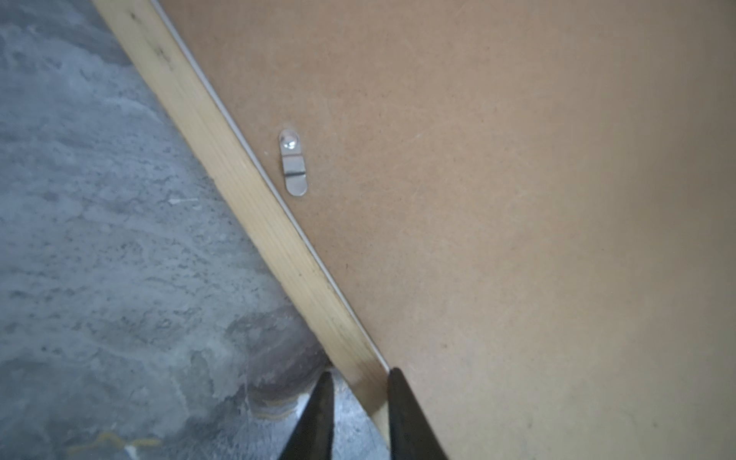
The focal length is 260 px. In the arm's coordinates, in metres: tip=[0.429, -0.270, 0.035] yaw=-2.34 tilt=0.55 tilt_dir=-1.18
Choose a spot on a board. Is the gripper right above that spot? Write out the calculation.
Board: pixel (515, 213)
Going straight down, the gripper lands at: (357, 384)
Offset right in the picture ≈ 0.079 m
Offset up in the picture ≈ 0.062 m
Picture right, in the arm's axes = (cos(yaw), sin(yaw)) = (cos(-2.34), sin(-2.34)) = (-0.696, -0.718)
Picture up, in the arm's axes = (-sin(yaw), cos(yaw)) = (0.718, -0.696)
Move = offset right · picture right + offset up · picture up = 0.079 · (-0.696, -0.718) + 0.062 · (0.718, -0.696) = (-0.010, -0.100) m
Goal = tip + move = (0.429, -0.270) + (-0.010, -0.100) = (0.419, -0.370) m
Distance to move = √((-0.010)² + (-0.100)²) = 0.100 m
Lined up (within 0.02 m)? 0.100 ≥ 0.02, so no
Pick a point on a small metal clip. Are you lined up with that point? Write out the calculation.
Small metal clip: pixel (292, 160)
Going straight down, the gripper lands at: (357, 384)
Offset right in the picture ≈ -0.024 m
Offset up in the picture ≈ 0.078 m
Picture right, in the arm's axes = (cos(yaw), sin(yaw)) = (cos(-2.34), sin(-2.34)) = (-0.696, -0.718)
Picture up, in the arm's axes = (-sin(yaw), cos(yaw)) = (0.718, -0.696)
Move = offset right · picture right + offset up · picture up = -0.024 · (-0.696, -0.718) + 0.078 · (0.718, -0.696) = (0.073, -0.037) m
Goal = tip + move = (0.429, -0.270) + (0.073, -0.037) = (0.502, -0.307) m
Distance to move = √(0.073² + (-0.037)²) = 0.082 m
Lined up (within 0.02 m)? 0.082 ≥ 0.02, so no
